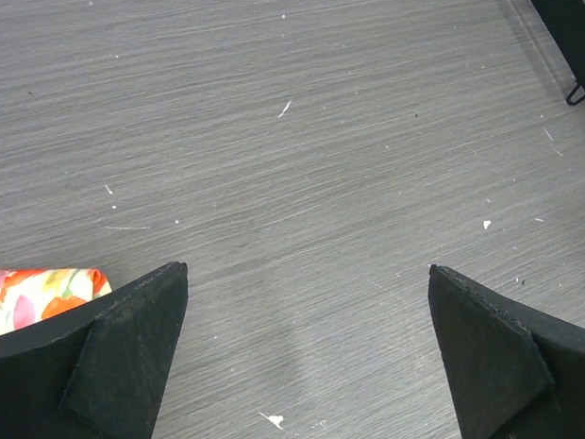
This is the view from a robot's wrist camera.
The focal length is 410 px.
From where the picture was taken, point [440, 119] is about four hundred forty-five millimetres away.
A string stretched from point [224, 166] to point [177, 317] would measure two hundred sixty-six millimetres.
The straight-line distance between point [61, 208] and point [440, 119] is three hundred eighty-six millimetres.
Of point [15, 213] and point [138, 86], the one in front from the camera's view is point [15, 213].
